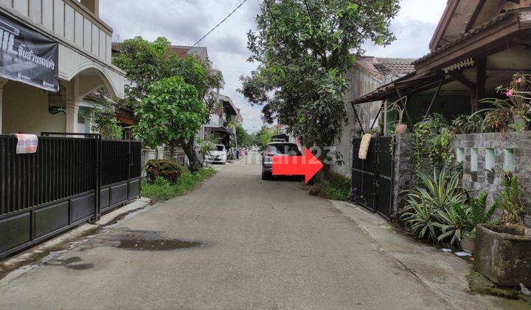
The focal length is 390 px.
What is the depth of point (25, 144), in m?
5.340
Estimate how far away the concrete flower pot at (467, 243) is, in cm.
584.8
